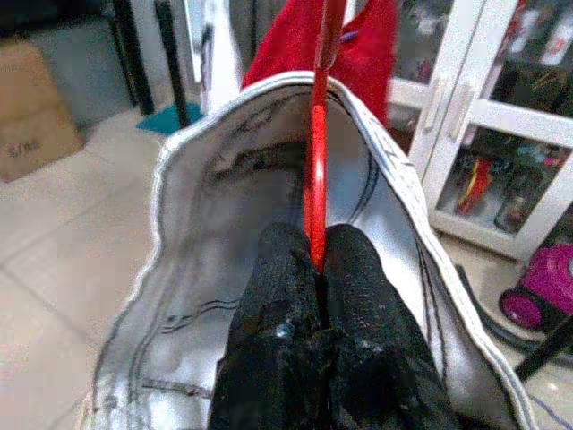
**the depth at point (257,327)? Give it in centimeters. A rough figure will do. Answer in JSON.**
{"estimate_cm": 6}

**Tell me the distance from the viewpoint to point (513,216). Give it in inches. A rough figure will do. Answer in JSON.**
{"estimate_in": 37}

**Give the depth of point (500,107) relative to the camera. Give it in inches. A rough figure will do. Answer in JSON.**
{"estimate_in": 32}

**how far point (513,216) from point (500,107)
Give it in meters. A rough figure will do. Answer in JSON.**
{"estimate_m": 0.31}

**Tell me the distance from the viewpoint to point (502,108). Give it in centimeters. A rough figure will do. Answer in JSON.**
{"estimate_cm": 81}

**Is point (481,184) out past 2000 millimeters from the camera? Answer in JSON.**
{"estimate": false}

